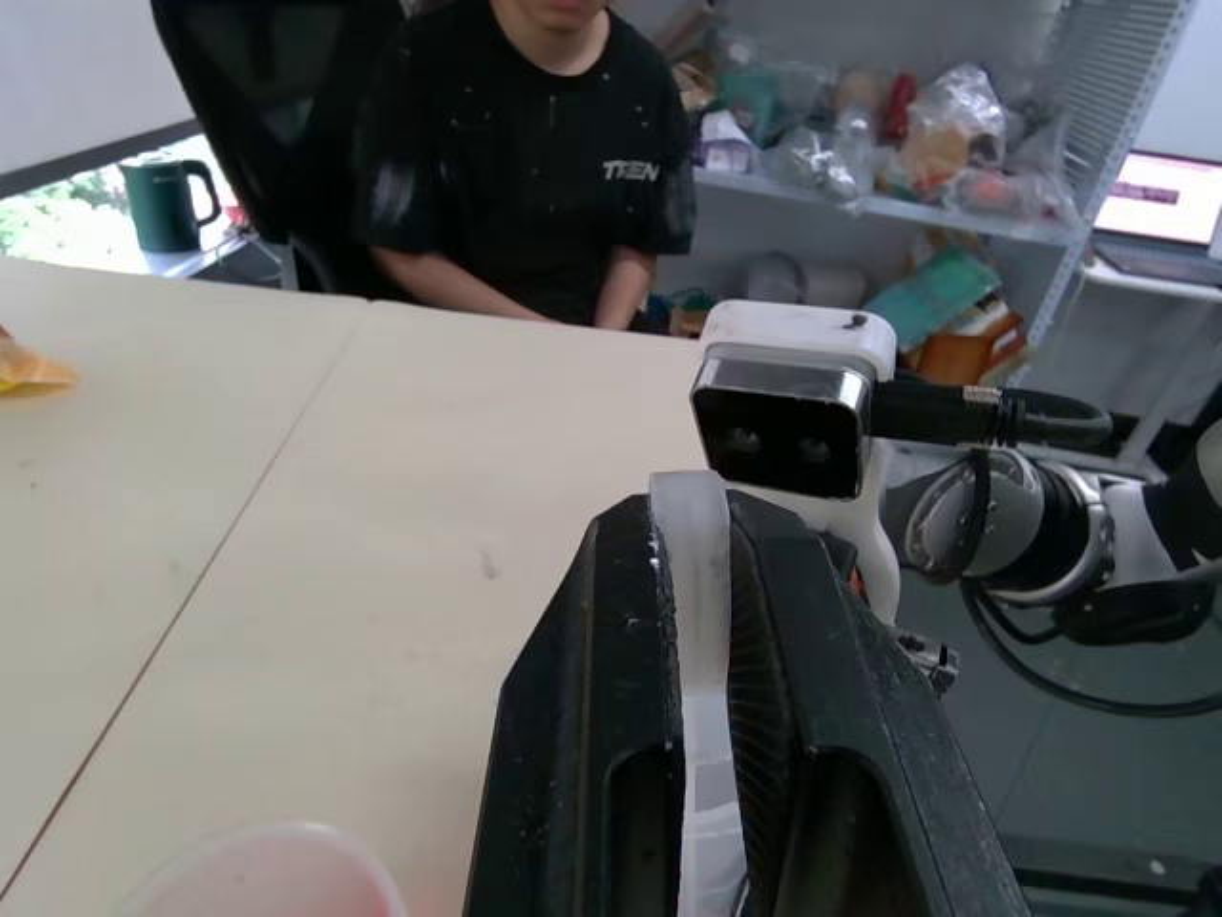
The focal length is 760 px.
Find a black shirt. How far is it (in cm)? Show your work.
Position in the image: (516, 170)
Opposite edges: (360, 143), (690, 178)
Apparent size = sqrt((690 - 360)^2 + (178 - 143)^2) = 332 px
Actual size: about 44.1 cm
Depth = focal length * actual size / apparent size = 760 * 44.1 / 332 = 101.0 cm
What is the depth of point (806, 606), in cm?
7.1
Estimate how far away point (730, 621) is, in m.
0.09
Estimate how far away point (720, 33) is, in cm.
140.3
